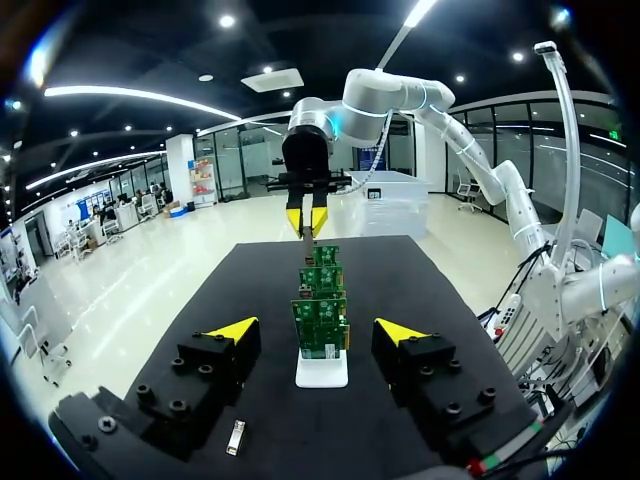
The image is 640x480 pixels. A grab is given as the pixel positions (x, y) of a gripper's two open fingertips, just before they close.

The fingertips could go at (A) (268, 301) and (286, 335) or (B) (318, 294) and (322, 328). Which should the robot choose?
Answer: B

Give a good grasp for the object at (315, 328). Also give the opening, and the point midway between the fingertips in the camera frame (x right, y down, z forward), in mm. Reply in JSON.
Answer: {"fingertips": [[287, 315], [352, 311]], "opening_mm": 80, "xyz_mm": [-3, 86, 246]}

